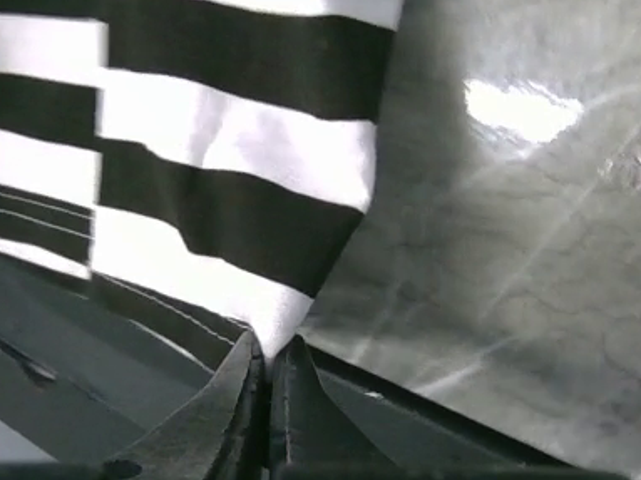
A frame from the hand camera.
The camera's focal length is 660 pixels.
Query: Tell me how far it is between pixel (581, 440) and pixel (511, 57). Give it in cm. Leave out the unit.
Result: 9.0
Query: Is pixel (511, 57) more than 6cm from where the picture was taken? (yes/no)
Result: yes
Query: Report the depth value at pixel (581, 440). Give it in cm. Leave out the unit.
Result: 15.6
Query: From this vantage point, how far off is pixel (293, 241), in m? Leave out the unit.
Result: 0.147
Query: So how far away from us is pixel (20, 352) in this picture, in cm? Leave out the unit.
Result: 28.6
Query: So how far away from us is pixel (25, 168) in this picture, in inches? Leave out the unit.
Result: 8.3
